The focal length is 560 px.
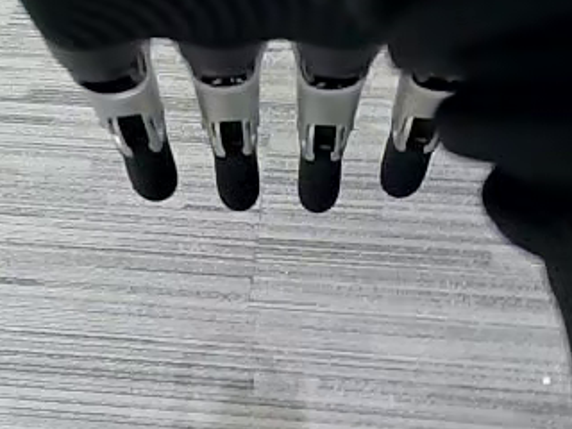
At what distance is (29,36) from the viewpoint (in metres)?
1.01

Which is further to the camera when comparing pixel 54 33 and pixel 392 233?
pixel 392 233

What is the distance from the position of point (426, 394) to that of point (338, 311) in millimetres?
146

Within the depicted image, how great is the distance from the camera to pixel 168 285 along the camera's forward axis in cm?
71.0

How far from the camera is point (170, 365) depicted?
2.110 feet

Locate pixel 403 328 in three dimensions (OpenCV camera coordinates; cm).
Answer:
(14.2, 13.7, 65.7)

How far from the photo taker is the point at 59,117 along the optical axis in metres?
0.90

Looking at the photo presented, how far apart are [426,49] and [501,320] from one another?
653mm

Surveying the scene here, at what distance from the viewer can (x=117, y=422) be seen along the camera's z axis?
60.5cm

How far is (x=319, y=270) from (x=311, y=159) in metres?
0.54

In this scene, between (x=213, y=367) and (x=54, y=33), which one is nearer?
(x=54, y=33)

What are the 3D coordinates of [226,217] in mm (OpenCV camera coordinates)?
(-81, 6, 771)

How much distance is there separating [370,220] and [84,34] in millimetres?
676

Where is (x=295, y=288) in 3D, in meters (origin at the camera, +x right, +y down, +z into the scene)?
(0.011, 0.094, 0.697)

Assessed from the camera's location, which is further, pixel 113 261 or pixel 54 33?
pixel 113 261

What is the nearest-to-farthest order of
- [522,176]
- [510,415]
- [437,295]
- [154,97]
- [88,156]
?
[522,176], [154,97], [510,415], [437,295], [88,156]

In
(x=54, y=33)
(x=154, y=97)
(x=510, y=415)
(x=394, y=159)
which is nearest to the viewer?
(x=54, y=33)

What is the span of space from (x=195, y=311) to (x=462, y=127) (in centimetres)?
63.8

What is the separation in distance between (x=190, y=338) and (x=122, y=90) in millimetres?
559

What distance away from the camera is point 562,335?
0.64m

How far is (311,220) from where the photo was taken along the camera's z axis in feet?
2.49

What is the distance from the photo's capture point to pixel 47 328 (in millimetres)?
681

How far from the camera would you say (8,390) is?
63.5cm
